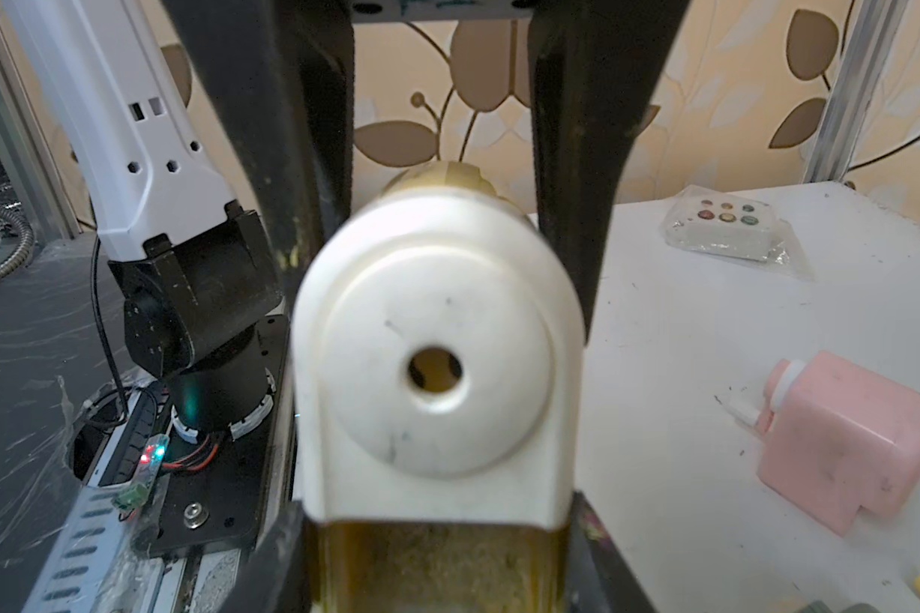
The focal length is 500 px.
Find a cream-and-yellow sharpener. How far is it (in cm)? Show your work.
Location: (439, 311)
Opposite edges: (298, 412), (576, 418)
Span in the image = √((576 − 298)² + (418 − 412)²) = 278 px
Physical span ≈ 4.6 cm
Distance = focal length × physical span ÷ span in the image = 500 × 4.6 ÷ 278 = 8.3 cm
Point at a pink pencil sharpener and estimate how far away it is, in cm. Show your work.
Location: (854, 433)
Opposite edges: (800, 508), (875, 373)
Span in the image = √((875 − 800)² + (508 − 373)²) = 154 px
Physical span ≈ 8.7 cm
Distance = focal length × physical span ÷ span in the image = 500 × 8.7 ÷ 154 = 28.2 cm
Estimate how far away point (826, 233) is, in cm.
57.7
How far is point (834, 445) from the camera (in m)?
0.28
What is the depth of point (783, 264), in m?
0.53
